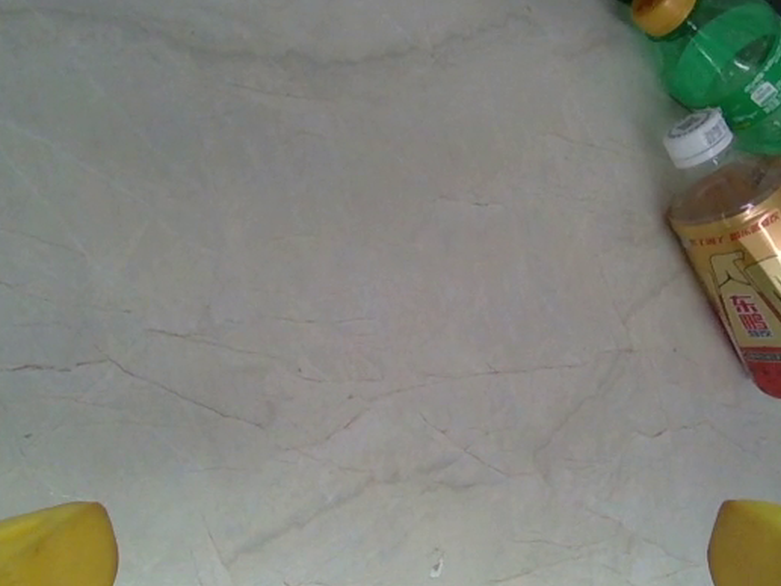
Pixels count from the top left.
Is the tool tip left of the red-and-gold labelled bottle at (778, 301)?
yes
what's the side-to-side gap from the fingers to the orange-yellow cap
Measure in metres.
0.130m to the right
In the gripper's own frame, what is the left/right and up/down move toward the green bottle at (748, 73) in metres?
0.180m to the right, 0.049m up
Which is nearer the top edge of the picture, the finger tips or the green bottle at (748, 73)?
the green bottle at (748, 73)
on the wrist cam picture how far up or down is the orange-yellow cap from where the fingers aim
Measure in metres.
0.082m up
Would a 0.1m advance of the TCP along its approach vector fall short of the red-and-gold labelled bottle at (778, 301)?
yes
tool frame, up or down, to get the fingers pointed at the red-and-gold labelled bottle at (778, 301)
down
